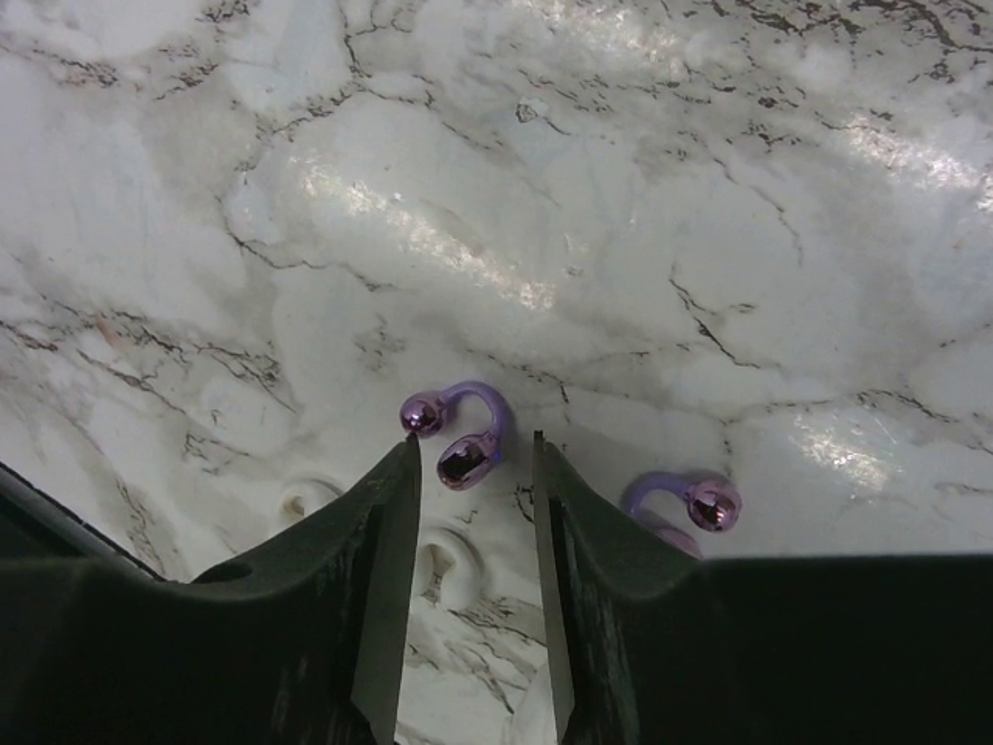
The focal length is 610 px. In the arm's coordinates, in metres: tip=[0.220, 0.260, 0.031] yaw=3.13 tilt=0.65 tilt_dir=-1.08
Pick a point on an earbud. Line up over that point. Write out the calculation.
Earbud: pixel (470, 457)
Where the gripper would land: (495, 435)
Gap right in the picture ≈ -0.005 m
Gap up in the picture ≈ -0.004 m
Picture right, in the arm's axes = (cos(yaw), sin(yaw)) = (cos(3.13), sin(3.13)) = (-1.000, 0.012)
Picture up, in the arm's axes = (-sin(yaw), cos(yaw)) = (-0.012, -1.000)
Move = gap right × picture right + gap up × picture up = -0.005 × (-1.000, 0.012) + (-0.004) × (-0.012, -1.000) = (0.005, 0.004) m
Target = tip + move = (0.220, 0.260) + (0.005, 0.004) = (0.225, 0.264) m
Distance to move = √(0.005² + 0.004²) = 0.006 m
Lined up before the move (within 0.02 m)? 0.006 < 0.02, so yes
